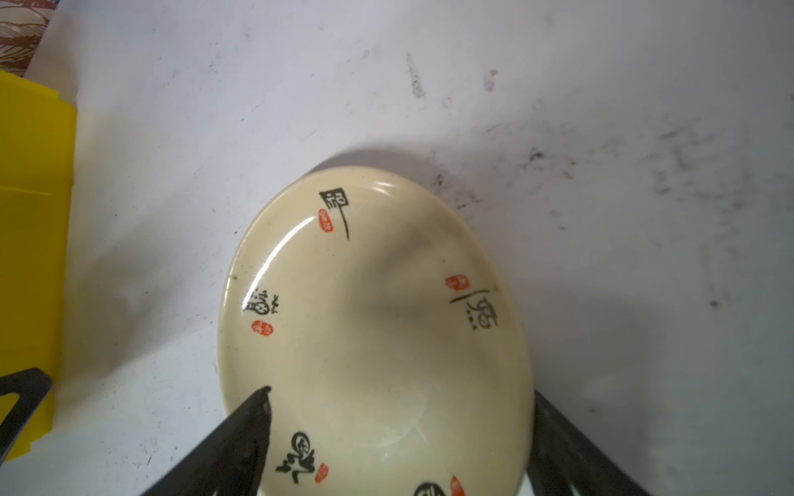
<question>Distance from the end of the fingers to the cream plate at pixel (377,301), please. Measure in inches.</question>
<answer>From the fingertips, the distance to the cream plate at pixel (377,301) comes to 1.5 inches.</answer>
